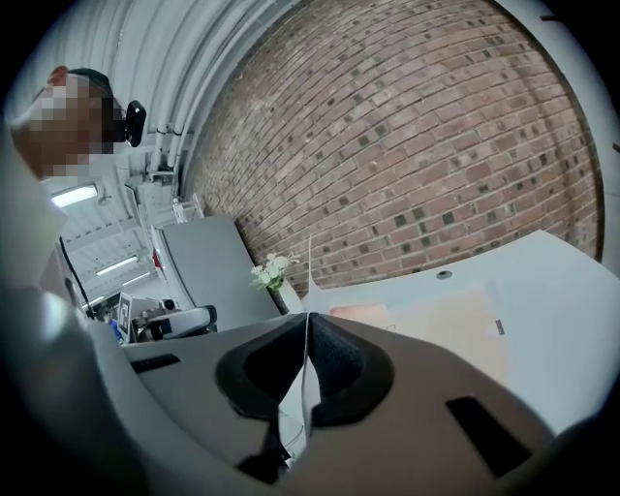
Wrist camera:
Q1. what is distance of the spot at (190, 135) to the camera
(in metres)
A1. about 1.183 metres

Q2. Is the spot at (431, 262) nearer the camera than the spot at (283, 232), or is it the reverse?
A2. the spot at (431, 262)

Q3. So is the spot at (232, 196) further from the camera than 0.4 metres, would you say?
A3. yes

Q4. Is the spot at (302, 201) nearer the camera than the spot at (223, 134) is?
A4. yes

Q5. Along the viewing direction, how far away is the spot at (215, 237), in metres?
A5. about 0.909 metres

